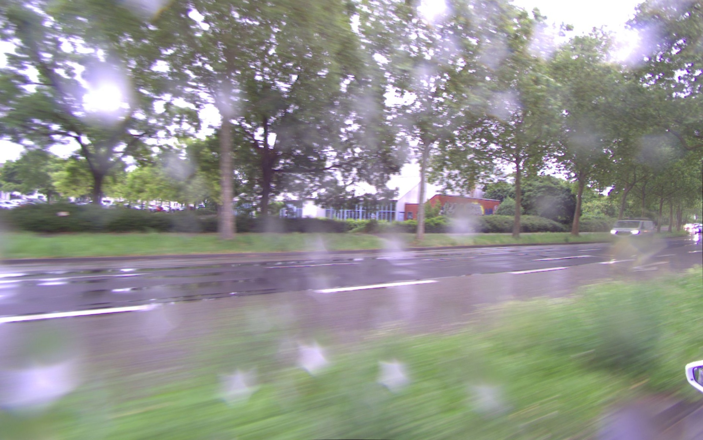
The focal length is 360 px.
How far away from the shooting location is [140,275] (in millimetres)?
7968

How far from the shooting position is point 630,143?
29.9 metres

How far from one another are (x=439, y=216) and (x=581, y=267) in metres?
23.4

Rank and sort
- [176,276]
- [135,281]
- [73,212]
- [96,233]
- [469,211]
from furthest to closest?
[469,211]
[73,212]
[96,233]
[176,276]
[135,281]

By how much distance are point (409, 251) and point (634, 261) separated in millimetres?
8241

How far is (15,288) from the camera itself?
651 cm

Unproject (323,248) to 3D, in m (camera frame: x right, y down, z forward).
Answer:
(-1.32, 1.07, 15.68)

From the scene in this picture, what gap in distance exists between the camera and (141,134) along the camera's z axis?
82.1ft

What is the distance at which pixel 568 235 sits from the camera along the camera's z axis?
2917cm

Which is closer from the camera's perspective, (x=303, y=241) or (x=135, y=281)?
(x=135, y=281)

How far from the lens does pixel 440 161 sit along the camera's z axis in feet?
88.9

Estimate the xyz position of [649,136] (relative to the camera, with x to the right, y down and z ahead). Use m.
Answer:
(21.09, -5.92, 25.76)

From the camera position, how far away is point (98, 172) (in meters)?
25.0

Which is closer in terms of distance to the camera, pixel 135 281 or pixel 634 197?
pixel 135 281

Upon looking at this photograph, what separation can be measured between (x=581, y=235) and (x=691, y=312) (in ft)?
99.5

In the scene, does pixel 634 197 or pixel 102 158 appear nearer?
pixel 102 158

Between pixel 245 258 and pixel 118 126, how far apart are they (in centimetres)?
1679

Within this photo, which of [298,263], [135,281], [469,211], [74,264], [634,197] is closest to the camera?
[135,281]

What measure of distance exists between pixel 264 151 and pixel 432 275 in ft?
64.5

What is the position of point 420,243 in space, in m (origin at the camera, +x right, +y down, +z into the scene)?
(3.64, 1.11, 19.83)

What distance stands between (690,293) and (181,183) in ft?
104

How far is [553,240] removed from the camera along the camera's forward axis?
26870 millimetres

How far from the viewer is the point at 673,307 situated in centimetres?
454
